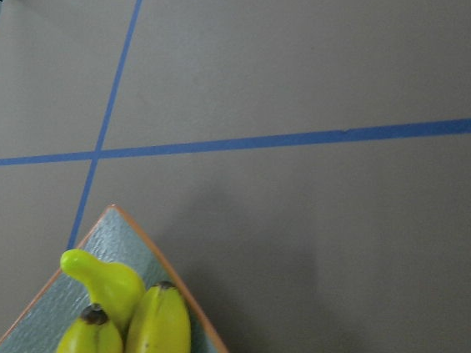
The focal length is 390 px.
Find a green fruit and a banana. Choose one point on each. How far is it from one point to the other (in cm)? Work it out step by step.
Green fruit: pixel (114, 285), depth ≈ 23.7 cm
Banana: pixel (160, 328), depth ≈ 22.2 cm
Difference across the image ≈ 3.5 cm
Depth difference = 23.7 - 22.2 = 1.5 cm
Distance = sqrt(difference across the image^2 + depth difference^2) = sqrt(3.5^2 + 1.5^2) = 3.8 cm
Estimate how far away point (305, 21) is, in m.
0.34
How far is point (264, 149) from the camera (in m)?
0.32
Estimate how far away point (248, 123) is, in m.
0.34
